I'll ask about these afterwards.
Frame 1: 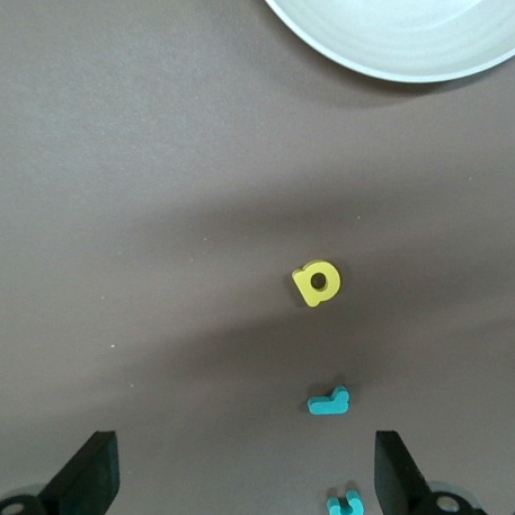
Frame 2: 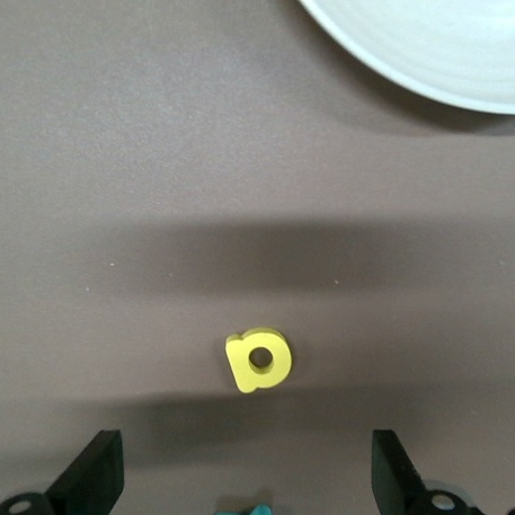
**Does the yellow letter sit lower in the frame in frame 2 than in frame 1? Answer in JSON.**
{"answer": "yes"}

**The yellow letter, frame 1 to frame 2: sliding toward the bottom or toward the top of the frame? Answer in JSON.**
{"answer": "toward the bottom"}

